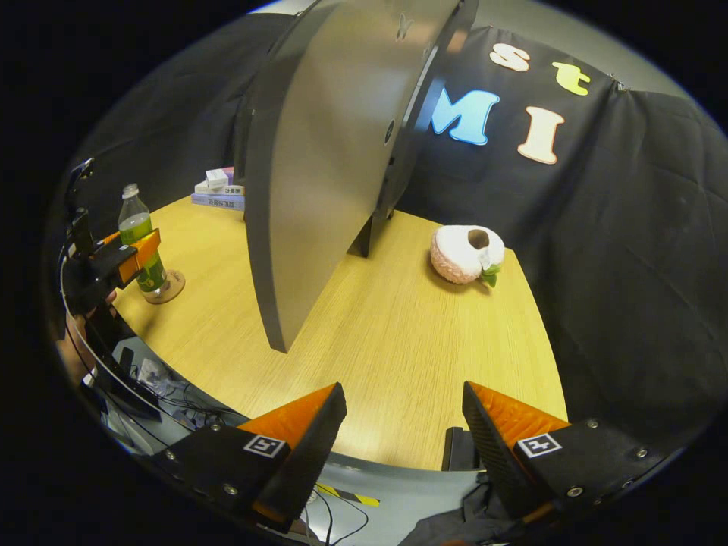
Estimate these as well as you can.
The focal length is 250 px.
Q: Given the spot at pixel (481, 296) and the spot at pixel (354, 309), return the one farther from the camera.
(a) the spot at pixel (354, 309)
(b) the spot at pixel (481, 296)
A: b
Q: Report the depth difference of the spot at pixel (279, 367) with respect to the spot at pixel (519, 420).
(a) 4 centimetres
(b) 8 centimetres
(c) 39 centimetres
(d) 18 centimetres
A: d
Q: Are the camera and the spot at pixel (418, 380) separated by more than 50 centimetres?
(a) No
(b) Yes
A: a
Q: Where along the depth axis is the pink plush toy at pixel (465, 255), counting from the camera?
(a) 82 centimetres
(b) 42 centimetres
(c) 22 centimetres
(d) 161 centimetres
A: b
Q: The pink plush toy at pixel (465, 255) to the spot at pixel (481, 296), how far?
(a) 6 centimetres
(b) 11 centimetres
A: b
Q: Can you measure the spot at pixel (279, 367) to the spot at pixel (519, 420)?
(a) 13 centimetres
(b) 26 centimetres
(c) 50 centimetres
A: b
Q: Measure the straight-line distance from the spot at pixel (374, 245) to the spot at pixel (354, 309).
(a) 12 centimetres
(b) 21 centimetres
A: b
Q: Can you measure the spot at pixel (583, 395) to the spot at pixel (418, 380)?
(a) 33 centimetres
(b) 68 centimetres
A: b
